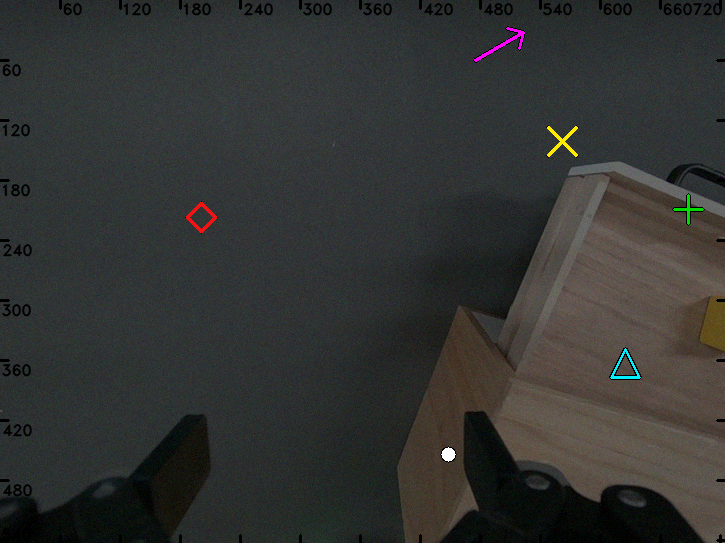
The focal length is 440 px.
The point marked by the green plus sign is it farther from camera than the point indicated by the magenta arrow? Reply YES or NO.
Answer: NO
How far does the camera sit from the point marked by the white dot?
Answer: About 448 mm
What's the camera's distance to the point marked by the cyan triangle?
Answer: About 459 mm
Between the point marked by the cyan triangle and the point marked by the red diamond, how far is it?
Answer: About 507 mm
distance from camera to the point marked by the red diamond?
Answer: About 533 mm
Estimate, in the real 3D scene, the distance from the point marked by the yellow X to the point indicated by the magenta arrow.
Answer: About 129 mm
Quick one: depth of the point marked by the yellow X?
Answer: About 513 mm
